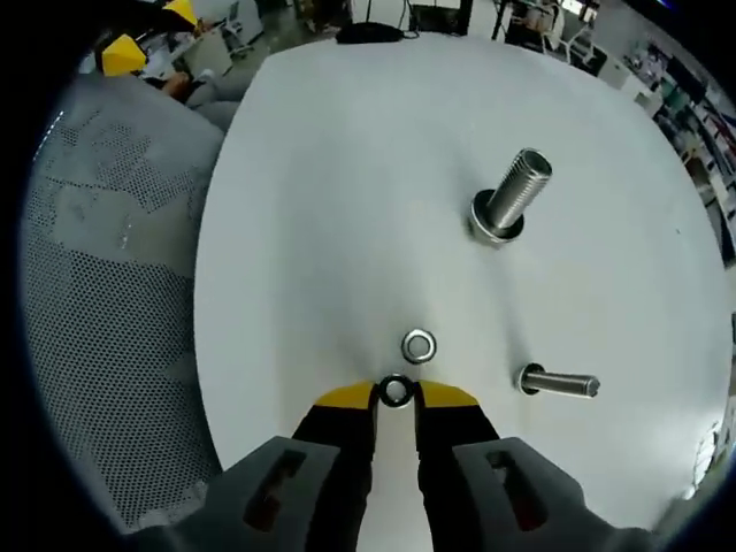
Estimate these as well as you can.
[INFO] the small steel washer @ (418, 334) width: 20mm.
